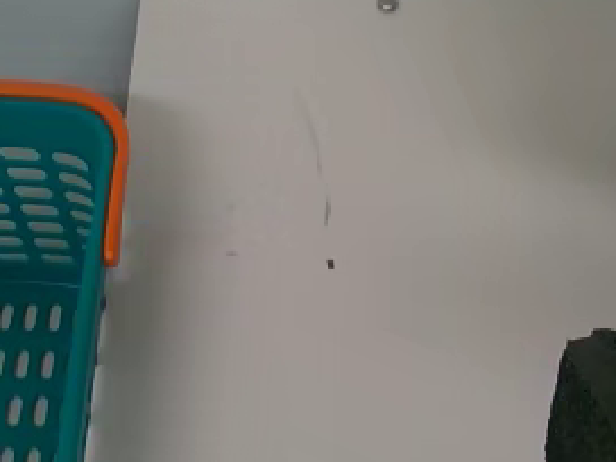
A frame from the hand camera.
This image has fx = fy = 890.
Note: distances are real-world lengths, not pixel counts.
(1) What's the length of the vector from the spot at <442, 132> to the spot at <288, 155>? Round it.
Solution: 10 cm
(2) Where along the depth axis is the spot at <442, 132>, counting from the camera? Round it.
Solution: 56 cm
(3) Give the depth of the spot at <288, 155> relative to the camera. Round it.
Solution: 55 cm
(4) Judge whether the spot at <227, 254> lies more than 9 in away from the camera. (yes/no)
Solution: yes
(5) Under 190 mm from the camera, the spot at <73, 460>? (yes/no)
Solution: no
